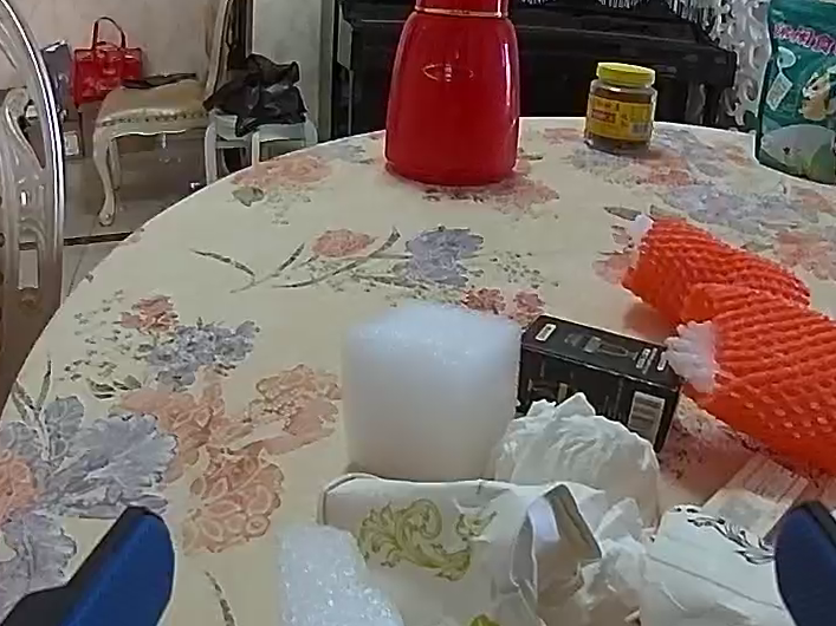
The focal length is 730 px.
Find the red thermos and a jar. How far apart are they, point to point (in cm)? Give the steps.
Red thermos: at (453, 89), depth ~ 68.4 cm
Jar: at (619, 106), depth ~ 88.7 cm
Gap in the image plane ~ 20.7 cm
Depth gap = 88.7 - 68.4 = 20.3 cm
Total distance = sqrt(gap in the image plane**2 + depth gap**2) = sqrt(20.7**2 + 20.3**2) = 29.0 cm
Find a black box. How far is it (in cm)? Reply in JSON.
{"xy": [598, 372], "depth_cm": 34.8}
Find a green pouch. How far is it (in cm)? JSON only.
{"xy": [817, 89], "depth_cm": 85.7}
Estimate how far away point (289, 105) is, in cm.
238.8
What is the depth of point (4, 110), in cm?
48.0
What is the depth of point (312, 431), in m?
0.345
